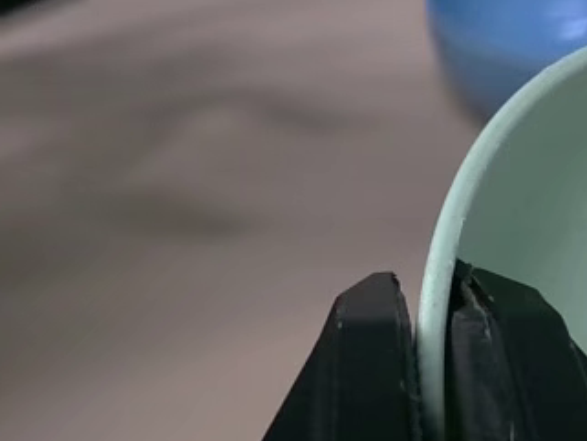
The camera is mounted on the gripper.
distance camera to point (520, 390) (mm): 65
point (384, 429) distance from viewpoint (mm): 63
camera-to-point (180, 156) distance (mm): 322
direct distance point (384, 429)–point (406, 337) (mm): 13
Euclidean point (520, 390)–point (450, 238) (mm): 24
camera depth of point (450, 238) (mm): 85
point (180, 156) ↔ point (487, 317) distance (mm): 260
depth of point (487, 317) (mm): 75
